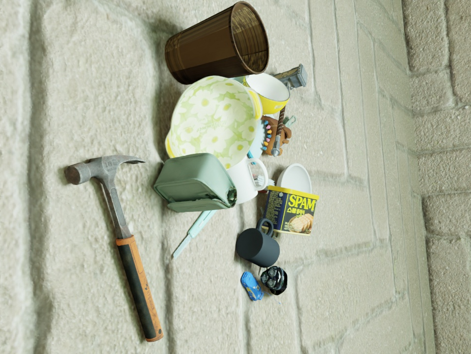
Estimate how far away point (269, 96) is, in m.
1.036
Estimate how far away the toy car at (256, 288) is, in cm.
101.7
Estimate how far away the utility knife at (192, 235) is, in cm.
88.2
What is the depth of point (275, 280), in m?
1.032
